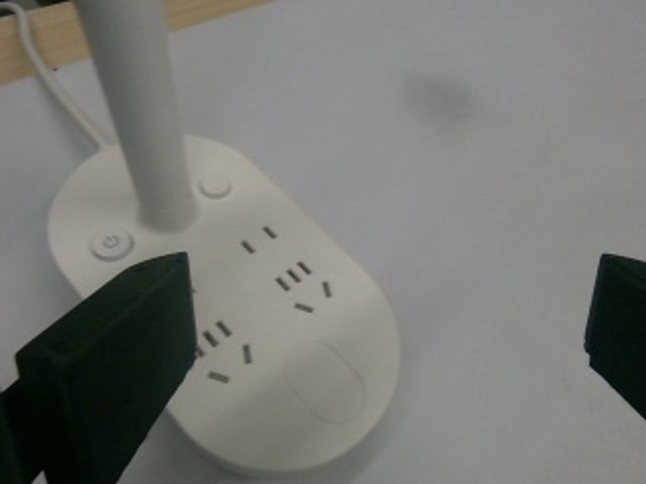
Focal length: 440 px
What's the camera depth reading for point column 307, row 253, in centimetres? roughly 20.2 centimetres
Order point column 392, row 341 and point column 465, row 43 by distance to the camera: which is closest? point column 392, row 341
What's the distance from my viewpoint to the power button at column 112, row 245, in centimetres? roughly 18.9 centimetres
Let me check the distance from point column 392, row 341 to the power button at column 112, row 245. I need it in centimetres. roughly 12.6 centimetres
What's the depth to point column 27, row 180, in centimetres? roughly 23.7 centimetres
Report the point-to-point distance between point column 465, row 349 and point column 307, row 253. I need it in centimetres. roughly 9.6 centimetres
Checking: how far is point column 465, row 43 from point column 27, row 180, in centimetres? roughly 33.8 centimetres
Depth reading at point column 558, row 456, in centimetres? roughly 19.8 centimetres
